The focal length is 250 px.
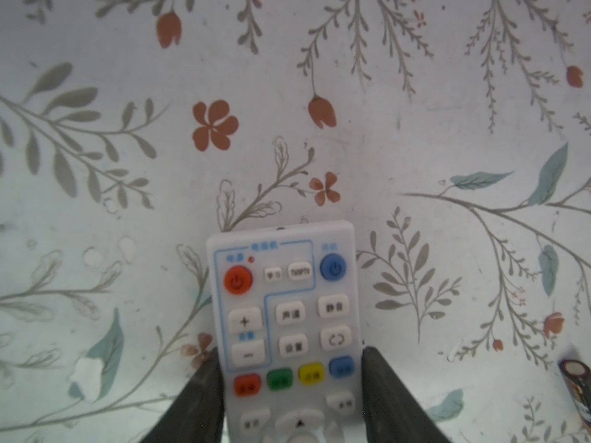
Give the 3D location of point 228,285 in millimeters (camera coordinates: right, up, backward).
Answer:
(-21, -19, -78)

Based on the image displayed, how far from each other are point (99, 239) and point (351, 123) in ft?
0.322

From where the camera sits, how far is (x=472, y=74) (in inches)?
3.84

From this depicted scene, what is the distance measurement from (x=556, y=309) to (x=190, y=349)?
6.51 inches

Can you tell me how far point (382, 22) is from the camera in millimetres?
90

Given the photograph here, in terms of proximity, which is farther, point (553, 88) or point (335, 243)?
point (553, 88)

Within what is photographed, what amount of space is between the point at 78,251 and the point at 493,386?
0.183 metres

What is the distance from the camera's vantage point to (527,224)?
10.9cm

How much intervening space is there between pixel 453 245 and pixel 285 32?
0.337ft

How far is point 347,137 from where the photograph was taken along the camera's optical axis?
94mm

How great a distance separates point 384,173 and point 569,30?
0.095 metres

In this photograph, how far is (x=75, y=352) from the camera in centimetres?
9.0

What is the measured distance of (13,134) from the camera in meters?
0.079

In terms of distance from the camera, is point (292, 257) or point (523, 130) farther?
point (523, 130)

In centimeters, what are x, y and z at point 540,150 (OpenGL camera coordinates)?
(10.5, 2.9, -10.6)

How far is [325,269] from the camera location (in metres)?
0.081

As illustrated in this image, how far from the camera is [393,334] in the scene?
107 millimetres

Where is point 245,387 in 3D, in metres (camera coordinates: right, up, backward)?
(-0.016, -0.050, -0.081)

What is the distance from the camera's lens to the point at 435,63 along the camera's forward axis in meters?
0.095

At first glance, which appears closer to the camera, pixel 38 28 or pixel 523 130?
pixel 38 28

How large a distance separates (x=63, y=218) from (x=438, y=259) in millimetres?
142
